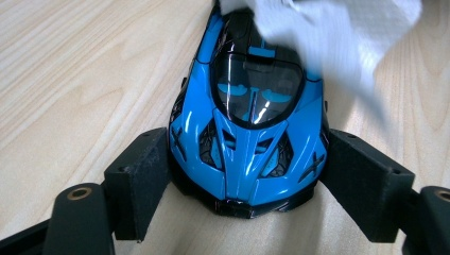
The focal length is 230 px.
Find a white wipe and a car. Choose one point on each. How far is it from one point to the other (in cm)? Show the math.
White wipe: pixel (341, 33), depth ≈ 9.1 cm
Car: pixel (247, 130), depth ≈ 8.4 cm
Offset in the image plane ≈ 5.4 cm
Depth offset = 9.1 - 8.4 = 0.7 cm
Total distance = √(offset in the image plane² + depth offset²) = √(5.4² + 0.7²) = 5.4 cm
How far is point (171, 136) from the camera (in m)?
0.085
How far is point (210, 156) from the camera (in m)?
0.083
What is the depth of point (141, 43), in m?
0.149
